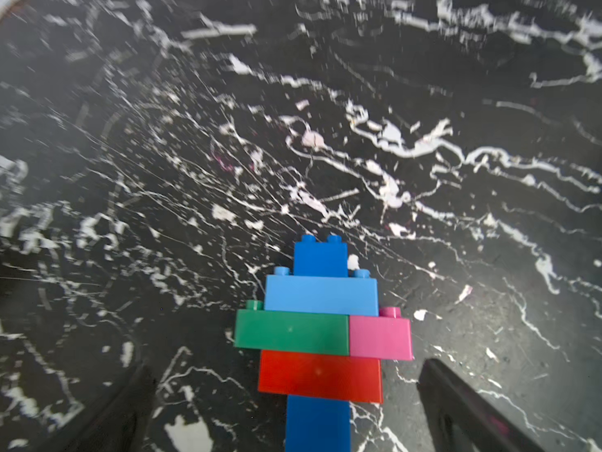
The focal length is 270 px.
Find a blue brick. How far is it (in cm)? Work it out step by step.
Position in the image: (318, 418)
Edges: (286, 433), (350, 435)
Size in the image = √((350 - 286)² + (435 - 433)²) = 64 px
Physical size ≈ 3.2 cm
Distance from the camera = focal length × physical size / size in the image = 270 × 3.2 / 64 = 13.5 cm
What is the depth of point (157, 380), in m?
0.182
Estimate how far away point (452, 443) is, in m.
0.081
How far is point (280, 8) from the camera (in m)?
0.285
